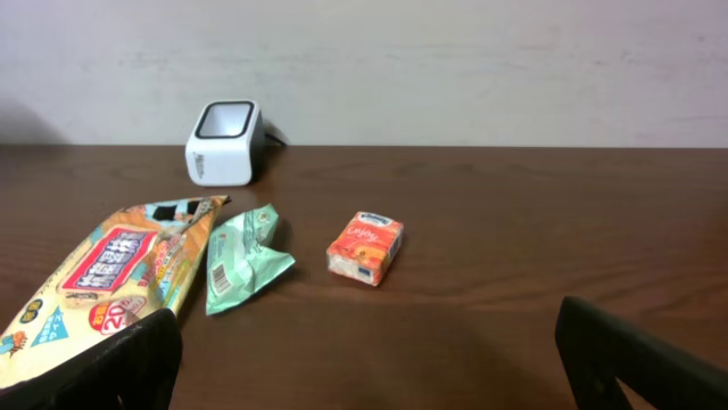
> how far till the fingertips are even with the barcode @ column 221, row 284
about 181 millimeters
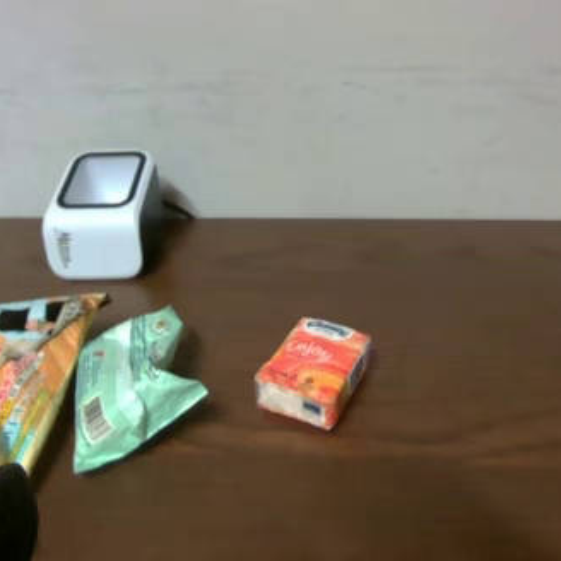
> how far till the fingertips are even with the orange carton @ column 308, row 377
about 211 millimeters
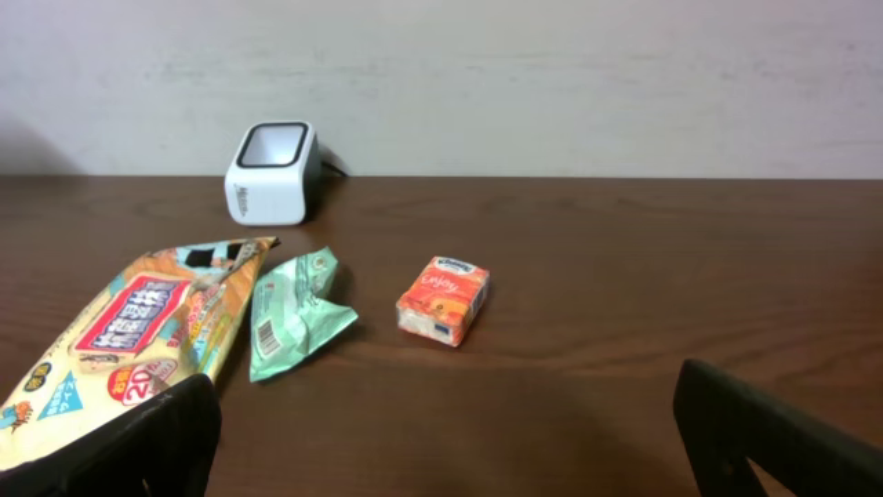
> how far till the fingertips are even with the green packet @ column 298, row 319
about 189 millimeters
